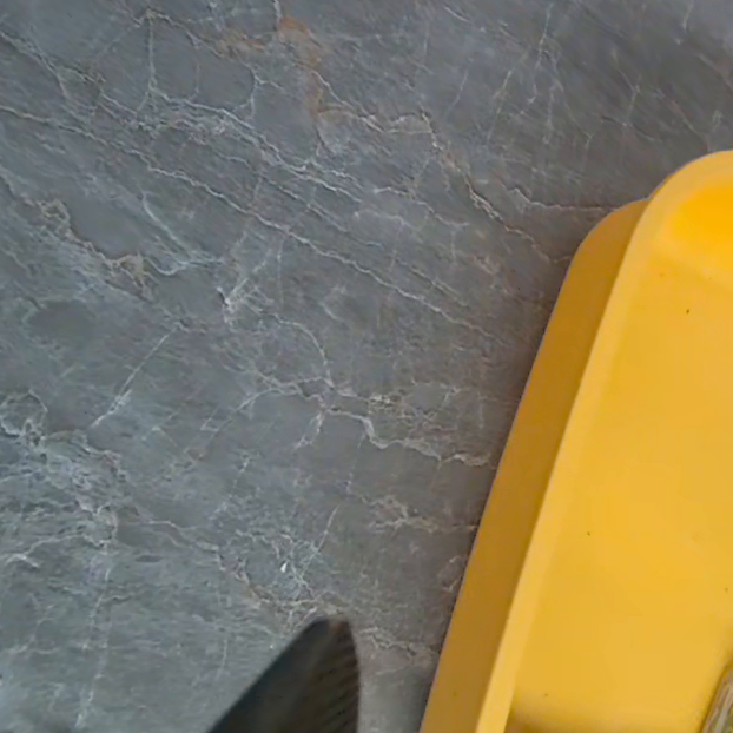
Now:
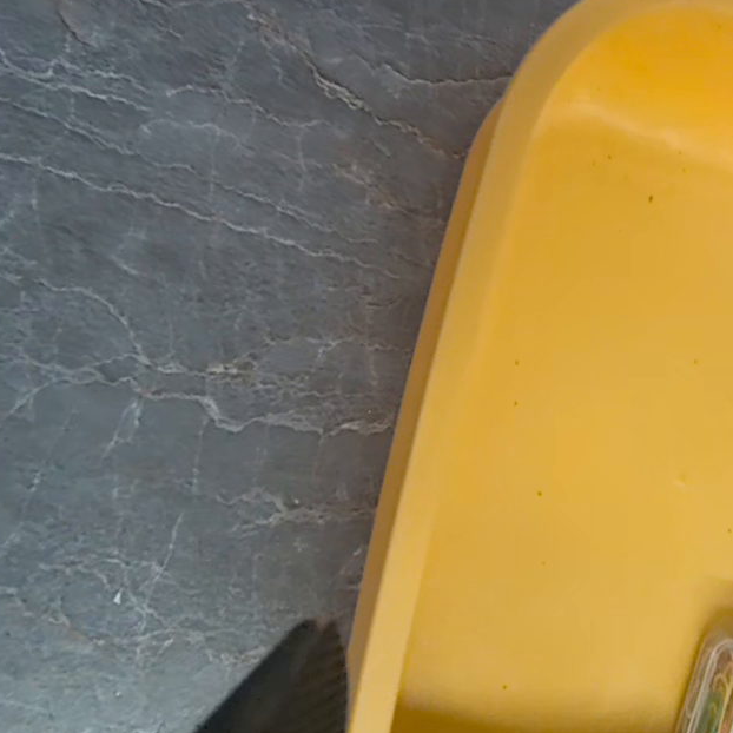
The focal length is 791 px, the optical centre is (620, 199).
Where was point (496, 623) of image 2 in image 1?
[546, 638]
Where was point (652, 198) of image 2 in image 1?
[689, 311]
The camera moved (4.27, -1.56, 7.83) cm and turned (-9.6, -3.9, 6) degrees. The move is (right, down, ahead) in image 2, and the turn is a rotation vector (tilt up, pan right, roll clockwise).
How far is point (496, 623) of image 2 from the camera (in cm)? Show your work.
Same point in image 1: (546, 638)
Lens distortion: small, but non-square pixels can throw off triangulation
Depth by eye: about 23.1 cm
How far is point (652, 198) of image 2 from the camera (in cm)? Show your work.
Same point in image 1: (689, 311)
Lens distortion: small, but non-square pixels can throw off triangulation
Depth by eye: about 25.2 cm
